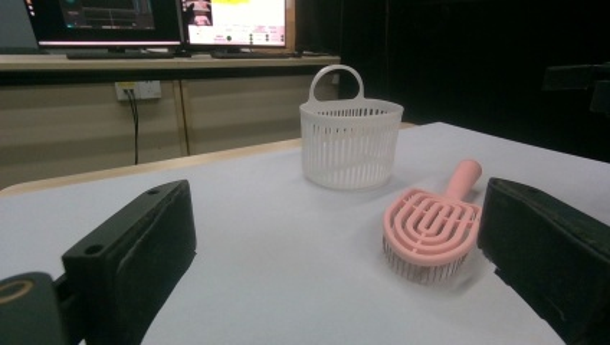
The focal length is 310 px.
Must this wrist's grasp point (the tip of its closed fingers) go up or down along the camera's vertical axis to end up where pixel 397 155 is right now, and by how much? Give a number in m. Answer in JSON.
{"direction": "up", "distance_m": 0.035}

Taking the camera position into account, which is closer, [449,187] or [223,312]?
[223,312]

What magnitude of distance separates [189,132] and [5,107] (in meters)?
0.660

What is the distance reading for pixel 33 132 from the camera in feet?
3.938

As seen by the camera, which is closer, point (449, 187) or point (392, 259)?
point (392, 259)

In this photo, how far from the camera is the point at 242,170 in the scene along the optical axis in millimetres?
434

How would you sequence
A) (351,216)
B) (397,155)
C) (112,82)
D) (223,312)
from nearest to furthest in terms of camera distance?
(223,312)
(351,216)
(397,155)
(112,82)

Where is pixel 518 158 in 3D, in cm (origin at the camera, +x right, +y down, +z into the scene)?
(35.0, -2.3, 50.9)

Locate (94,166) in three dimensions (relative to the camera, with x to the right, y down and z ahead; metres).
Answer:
(-0.917, -0.030, 1.347)

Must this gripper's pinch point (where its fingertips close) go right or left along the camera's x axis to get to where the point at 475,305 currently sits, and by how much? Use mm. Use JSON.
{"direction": "right", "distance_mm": 113}

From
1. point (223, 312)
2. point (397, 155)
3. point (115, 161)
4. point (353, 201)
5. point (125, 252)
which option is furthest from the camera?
point (115, 161)

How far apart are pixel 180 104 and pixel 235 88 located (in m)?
0.280

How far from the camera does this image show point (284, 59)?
1572mm

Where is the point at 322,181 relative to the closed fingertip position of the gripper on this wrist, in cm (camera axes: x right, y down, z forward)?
(1.2, 0.4, 27.9)

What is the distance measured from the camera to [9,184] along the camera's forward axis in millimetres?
1220

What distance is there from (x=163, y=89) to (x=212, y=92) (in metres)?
0.227

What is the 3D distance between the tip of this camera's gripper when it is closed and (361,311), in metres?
0.140

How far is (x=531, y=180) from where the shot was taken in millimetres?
436

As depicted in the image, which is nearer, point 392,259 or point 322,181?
point 392,259

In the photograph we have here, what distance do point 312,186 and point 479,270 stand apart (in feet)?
0.667

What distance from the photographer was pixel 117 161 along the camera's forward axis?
4.556ft

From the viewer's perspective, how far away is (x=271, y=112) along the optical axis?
1717 millimetres

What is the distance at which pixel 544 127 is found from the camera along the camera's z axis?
0.840m

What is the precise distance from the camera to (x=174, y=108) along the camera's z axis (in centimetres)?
143.4

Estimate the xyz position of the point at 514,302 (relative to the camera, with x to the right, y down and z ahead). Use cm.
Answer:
(15.4, 9.5, 22.8)

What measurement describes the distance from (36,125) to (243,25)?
1121 mm

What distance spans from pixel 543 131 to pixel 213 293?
0.969 m
